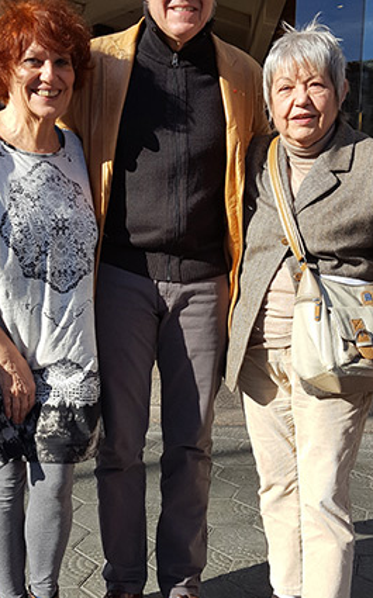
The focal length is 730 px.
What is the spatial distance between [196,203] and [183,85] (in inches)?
16.0

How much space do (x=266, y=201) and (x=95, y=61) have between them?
75 centimetres

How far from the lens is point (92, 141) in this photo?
96.8 inches

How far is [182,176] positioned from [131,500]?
3.73 ft

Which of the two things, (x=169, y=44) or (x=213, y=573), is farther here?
(x=213, y=573)

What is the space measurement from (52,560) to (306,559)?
0.82 m

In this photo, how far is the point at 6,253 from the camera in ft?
6.86

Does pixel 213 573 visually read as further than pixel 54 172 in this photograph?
Yes

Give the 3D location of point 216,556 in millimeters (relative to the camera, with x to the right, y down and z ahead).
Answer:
(129, 1122, 3200)

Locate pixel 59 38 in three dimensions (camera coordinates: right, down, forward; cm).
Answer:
(-37, -77, 216)

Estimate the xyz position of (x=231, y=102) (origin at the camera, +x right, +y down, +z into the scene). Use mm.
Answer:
(151, -663, 2477)

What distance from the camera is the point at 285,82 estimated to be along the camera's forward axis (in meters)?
2.25

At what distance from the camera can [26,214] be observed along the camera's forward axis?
6.92 feet

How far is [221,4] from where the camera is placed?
9.23 meters

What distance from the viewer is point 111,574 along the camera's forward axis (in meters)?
2.64

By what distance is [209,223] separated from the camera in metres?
2.50

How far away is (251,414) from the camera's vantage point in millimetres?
2606

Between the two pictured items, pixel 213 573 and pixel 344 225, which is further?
pixel 213 573

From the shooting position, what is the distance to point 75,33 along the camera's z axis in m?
2.23

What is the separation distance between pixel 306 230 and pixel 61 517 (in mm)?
1175

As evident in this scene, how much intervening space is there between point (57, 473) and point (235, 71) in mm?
1473
